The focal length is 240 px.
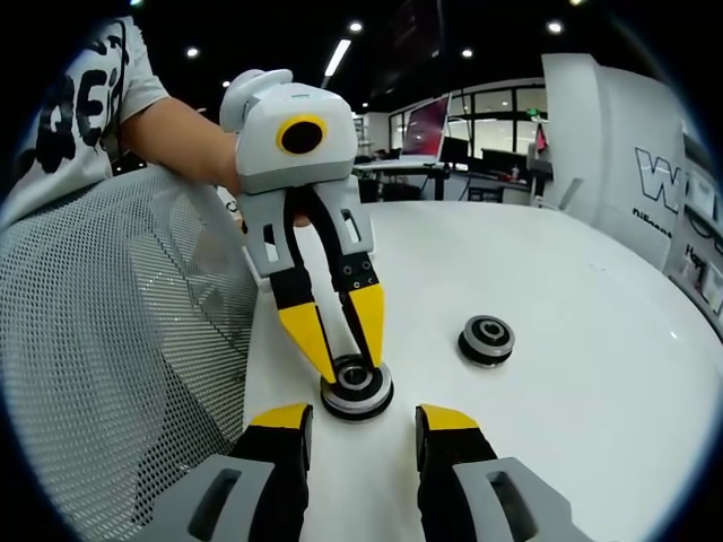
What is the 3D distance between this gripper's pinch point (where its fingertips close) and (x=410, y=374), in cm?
4.0

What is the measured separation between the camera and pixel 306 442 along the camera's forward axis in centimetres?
8.6

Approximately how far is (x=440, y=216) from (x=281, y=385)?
48.7 cm

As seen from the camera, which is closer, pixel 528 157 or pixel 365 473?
pixel 365 473

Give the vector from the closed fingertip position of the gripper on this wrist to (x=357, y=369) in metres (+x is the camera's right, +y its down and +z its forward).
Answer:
(-0.008, -0.013, 0.012)

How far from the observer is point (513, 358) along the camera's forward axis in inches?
6.18

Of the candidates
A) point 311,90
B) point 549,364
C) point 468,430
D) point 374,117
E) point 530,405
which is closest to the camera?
point 468,430

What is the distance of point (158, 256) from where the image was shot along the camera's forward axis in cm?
14.0

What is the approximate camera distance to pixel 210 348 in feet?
0.52

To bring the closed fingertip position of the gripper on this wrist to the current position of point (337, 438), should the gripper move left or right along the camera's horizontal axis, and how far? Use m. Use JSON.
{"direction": "left", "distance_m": 0.019}

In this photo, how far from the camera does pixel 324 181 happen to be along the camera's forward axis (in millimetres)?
149

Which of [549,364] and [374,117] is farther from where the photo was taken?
[374,117]

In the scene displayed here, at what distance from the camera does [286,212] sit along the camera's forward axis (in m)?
0.14

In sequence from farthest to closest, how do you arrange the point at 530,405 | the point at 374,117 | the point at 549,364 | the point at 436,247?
1. the point at 374,117
2. the point at 436,247
3. the point at 549,364
4. the point at 530,405

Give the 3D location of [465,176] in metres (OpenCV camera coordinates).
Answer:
(0.855, -0.938, 1.712)

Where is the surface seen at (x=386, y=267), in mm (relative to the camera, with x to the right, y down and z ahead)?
(28, -26, 289)

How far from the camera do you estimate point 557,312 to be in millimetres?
201

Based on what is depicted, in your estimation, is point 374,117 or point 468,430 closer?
point 468,430

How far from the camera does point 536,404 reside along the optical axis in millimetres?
118

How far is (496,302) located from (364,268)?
162 mm

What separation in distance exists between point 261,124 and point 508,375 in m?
0.22

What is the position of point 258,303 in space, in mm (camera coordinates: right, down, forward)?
(-108, 15, 229)

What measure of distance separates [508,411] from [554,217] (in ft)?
2.97

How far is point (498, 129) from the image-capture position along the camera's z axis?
248.5 centimetres

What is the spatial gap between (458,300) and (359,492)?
191 millimetres

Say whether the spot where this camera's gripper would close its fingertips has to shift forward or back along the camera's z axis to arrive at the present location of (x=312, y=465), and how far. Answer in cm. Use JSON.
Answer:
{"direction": "back", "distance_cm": 2.5}

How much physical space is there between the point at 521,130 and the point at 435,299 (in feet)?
11.52
